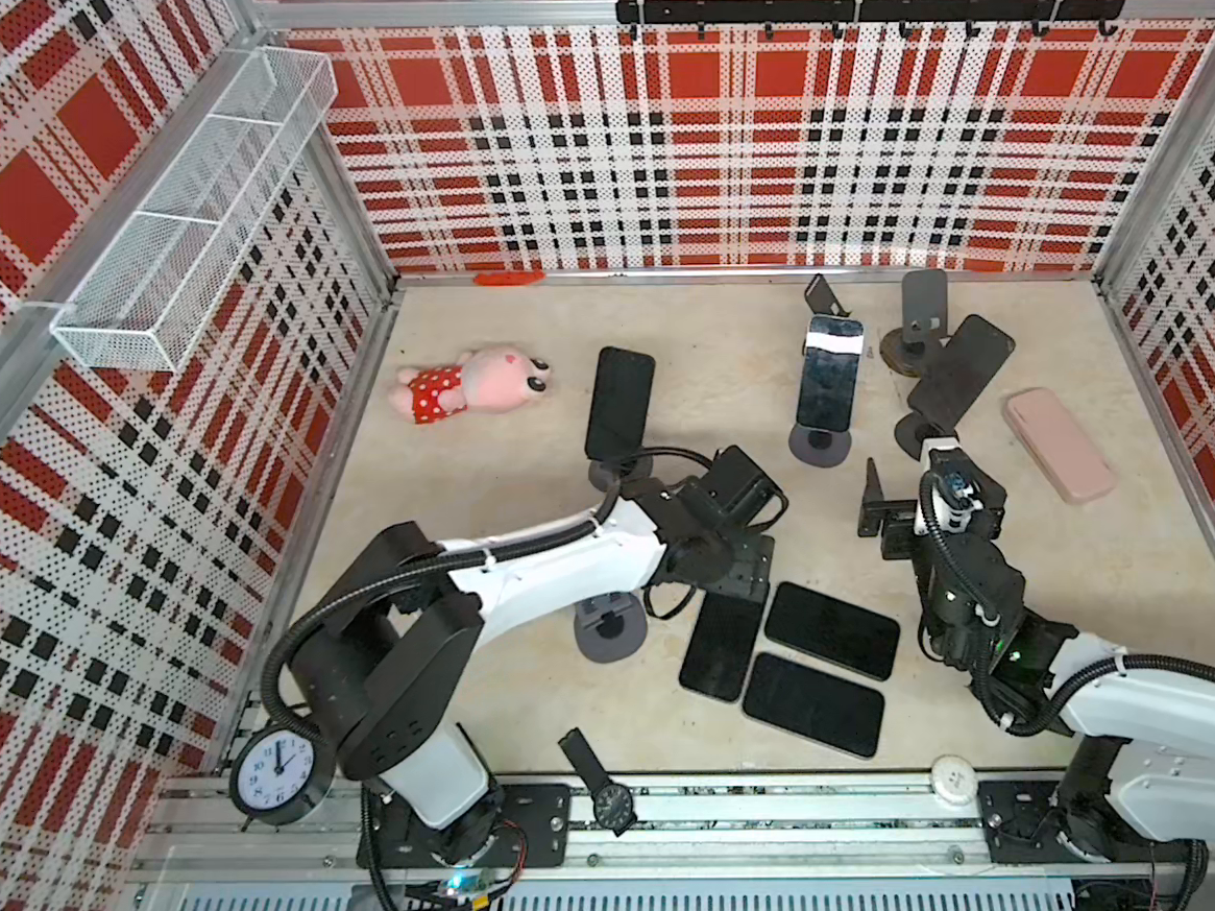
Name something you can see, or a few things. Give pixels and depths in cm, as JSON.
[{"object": "black smartphone on stand", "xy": [841, 712], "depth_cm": 81.9}, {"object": "pink plush toy", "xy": [490, 378], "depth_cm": 100.1}, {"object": "white wire mesh basket", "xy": [144, 303], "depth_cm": 69.3}, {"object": "white round knob", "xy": [954, 780], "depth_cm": 76.6}, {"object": "black hook rail", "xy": [902, 10], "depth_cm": 89.5}]
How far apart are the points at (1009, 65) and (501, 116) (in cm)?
68.3
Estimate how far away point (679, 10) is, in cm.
90.0
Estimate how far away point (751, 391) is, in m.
1.096
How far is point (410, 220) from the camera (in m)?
1.185
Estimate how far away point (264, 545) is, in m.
0.950
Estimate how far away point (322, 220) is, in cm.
110.1
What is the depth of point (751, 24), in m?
0.960
